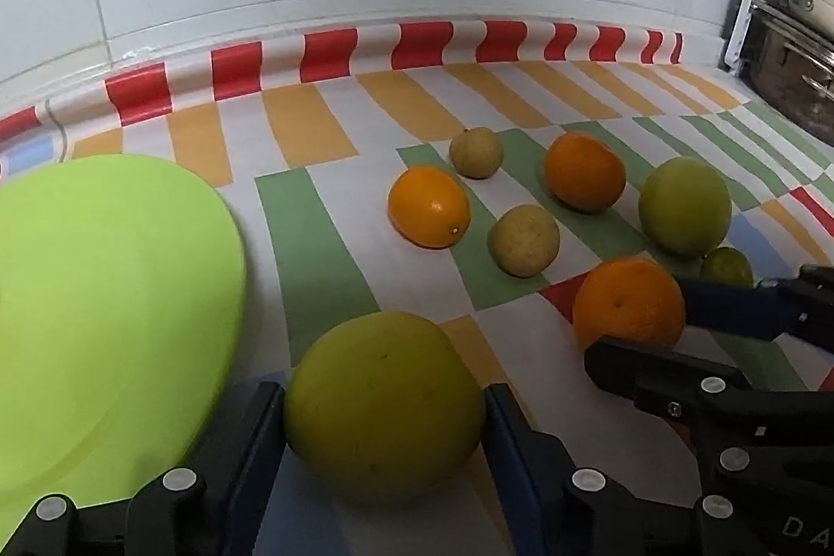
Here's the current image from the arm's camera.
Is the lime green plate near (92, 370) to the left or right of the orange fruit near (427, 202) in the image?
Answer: left
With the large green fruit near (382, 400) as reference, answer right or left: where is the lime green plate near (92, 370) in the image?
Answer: left
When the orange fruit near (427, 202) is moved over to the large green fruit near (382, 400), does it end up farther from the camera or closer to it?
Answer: closer
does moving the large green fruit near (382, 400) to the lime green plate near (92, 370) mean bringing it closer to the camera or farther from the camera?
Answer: farther
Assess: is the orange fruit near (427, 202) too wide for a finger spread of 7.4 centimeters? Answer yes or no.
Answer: no
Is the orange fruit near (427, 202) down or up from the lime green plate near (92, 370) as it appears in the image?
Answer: up
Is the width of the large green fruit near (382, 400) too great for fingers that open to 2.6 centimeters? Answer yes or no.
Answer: yes
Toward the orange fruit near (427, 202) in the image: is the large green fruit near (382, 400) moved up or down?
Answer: up
